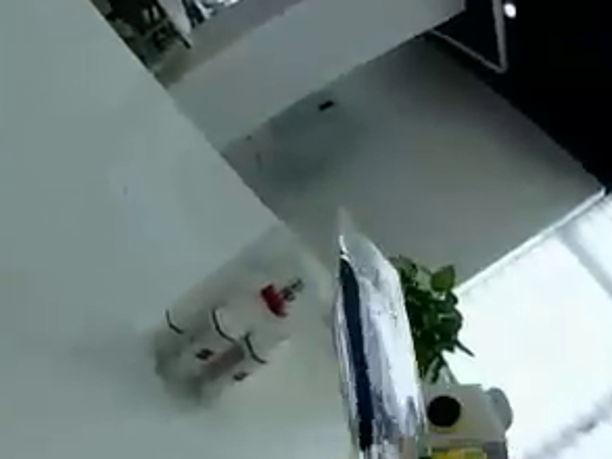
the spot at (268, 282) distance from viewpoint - 1.4 feet
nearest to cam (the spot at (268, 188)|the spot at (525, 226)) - the spot at (525, 226)
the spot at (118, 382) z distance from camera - 1.1 feet
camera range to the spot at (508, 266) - 8.3 feet
